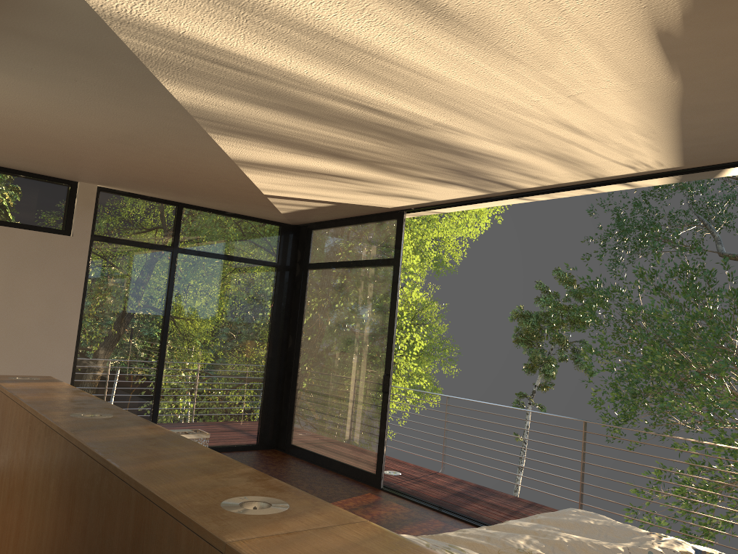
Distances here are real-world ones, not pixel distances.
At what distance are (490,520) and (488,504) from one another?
0.50 m

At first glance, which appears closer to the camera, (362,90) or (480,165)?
(362,90)

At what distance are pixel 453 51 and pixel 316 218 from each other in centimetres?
499

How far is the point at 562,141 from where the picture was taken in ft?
9.18

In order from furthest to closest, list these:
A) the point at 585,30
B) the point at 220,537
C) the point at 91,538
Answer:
1. the point at 91,538
2. the point at 585,30
3. the point at 220,537

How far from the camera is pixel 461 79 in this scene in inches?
72.7

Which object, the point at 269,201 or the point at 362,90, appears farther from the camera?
the point at 269,201

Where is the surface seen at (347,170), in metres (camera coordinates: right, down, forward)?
(-0.12, -0.58, 3.51)

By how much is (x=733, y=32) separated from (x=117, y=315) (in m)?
5.79

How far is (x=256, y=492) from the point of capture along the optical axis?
1.47 metres

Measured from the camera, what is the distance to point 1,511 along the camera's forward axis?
2.65 meters

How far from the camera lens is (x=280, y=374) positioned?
7.20m

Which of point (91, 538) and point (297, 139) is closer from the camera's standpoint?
point (91, 538)

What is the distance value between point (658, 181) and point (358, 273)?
2.95 meters

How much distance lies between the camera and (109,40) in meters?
1.53

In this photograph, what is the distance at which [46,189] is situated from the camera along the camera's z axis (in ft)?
19.2

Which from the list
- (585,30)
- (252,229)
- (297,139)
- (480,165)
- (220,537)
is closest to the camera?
(220,537)

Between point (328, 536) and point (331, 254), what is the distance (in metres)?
5.61

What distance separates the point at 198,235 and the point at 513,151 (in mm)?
4387

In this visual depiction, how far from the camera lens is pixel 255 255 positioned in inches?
278

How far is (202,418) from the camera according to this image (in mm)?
6672

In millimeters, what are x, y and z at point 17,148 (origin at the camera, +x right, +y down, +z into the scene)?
(-2138, -786, 4065)

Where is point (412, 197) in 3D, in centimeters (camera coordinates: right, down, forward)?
(33, -61, 486)
